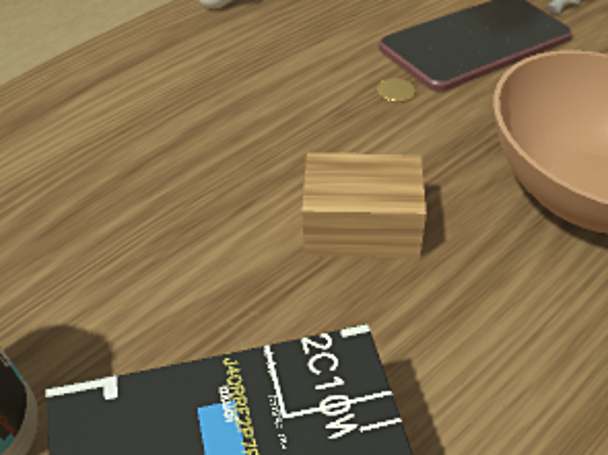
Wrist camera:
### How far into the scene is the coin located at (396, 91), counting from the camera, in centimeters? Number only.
44

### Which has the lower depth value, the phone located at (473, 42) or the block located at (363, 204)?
block

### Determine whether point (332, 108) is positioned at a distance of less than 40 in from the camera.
Yes

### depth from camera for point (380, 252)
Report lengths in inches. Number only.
14

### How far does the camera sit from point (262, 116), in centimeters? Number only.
43

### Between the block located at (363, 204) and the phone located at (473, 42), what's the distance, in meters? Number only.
0.21

